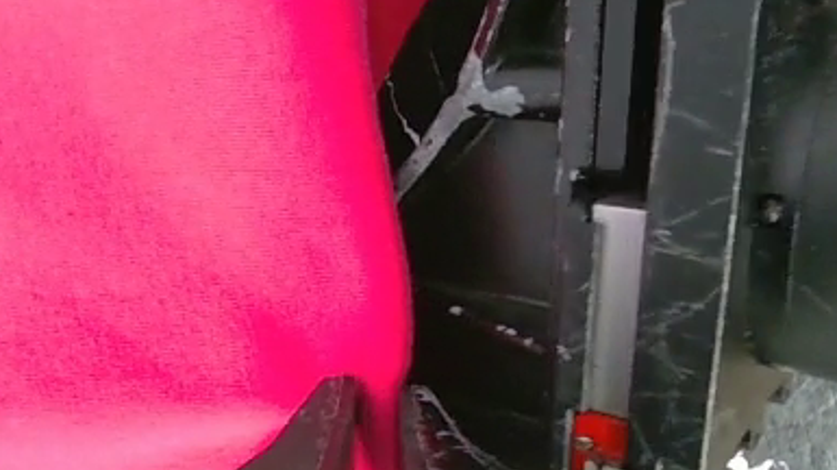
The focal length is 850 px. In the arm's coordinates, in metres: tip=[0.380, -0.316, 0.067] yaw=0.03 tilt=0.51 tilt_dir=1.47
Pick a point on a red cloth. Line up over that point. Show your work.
Red cloth: at (16, 155)
Where the gripper would land: (377, 403)
Gap right in the image ~ -0.065 m
Gap up in the image ~ 0.039 m
Image right, in the arm's axes = (cos(yaw), sin(yaw)) = (cos(0.03), sin(0.03)) = (1.000, 0.030)
Image up, in the arm's axes = (-sin(yaw), cos(yaw)) = (-0.030, 1.000)
Move = gap right * image right + gap up * image up = -0.065 * (1.000, 0.030) + 0.039 * (-0.030, 1.000) = (-0.066, 0.037) m
Goal = tip + move = (0.380, -0.316) + (-0.066, 0.037) = (0.314, -0.279) m
Length of the move = sqrt((-0.066)**2 + 0.037**2) = 0.076 m
Lined up already (within 0.02 m)? 0.076 >= 0.02, so no
